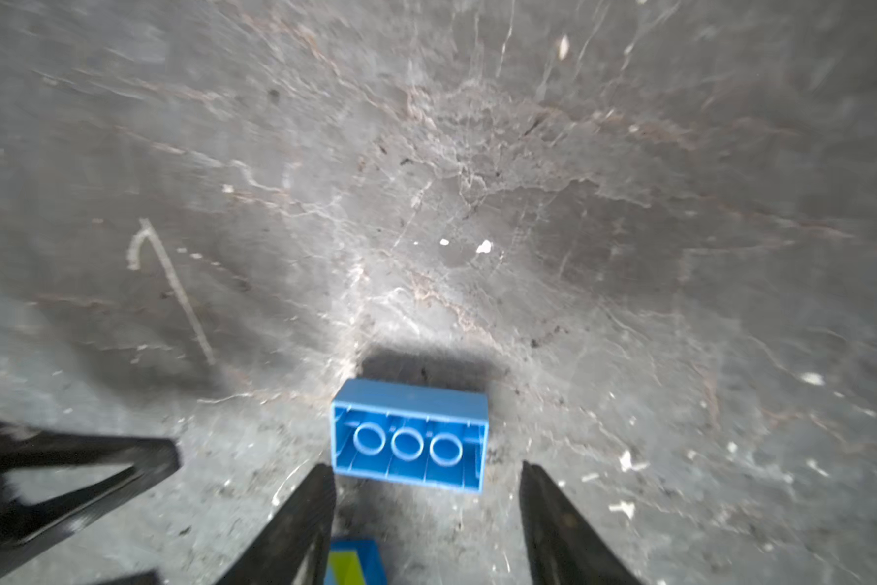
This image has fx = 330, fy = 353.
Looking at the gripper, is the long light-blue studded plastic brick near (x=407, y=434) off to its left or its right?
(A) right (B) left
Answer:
(B) left
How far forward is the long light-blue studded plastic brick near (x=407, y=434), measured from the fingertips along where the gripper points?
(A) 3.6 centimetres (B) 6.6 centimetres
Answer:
(A) 3.6 centimetres
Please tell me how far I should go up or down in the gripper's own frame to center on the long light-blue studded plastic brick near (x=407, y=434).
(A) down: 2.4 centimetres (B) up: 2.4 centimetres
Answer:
(A) down: 2.4 centimetres
